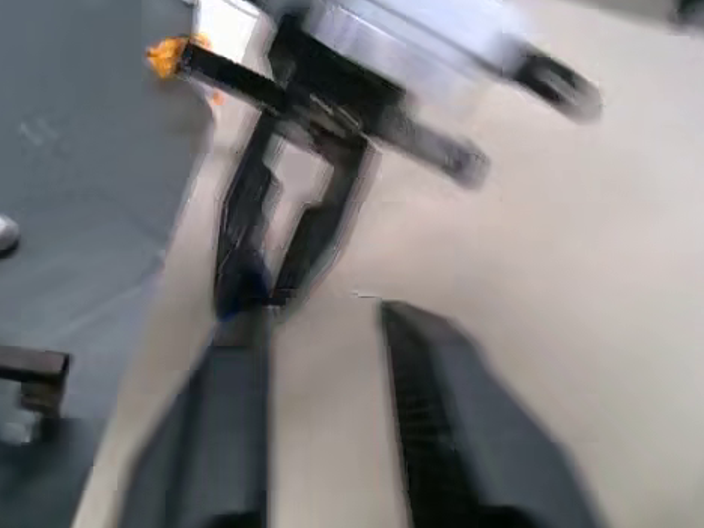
How far is the point at column 251, row 433 from me, looking through this camera? Answer in millimeters. Return JSON. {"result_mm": 64}
The point at column 267, row 217: less than 300 millimeters from camera? Return JSON. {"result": true}
How far is the point at column 267, row 217 to the point at column 494, row 66? Answer in millimeters. Return JSON. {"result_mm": 85}
How far does the point at column 304, row 72 lie from the point of view of this shot? Answer in millimeters. Return JSON. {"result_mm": 174}
Please tell me the depth of the point at column 494, row 66 as seen from the camera. Answer in millimeters. Return JSON. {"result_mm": 129}
Report the depth value at the point at column 226, row 399. Answer in millimeters. Return JSON. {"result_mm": 67}
Is the point at column 127, row 512 farther from the camera than the point at column 357, row 143? Return JSON. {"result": false}
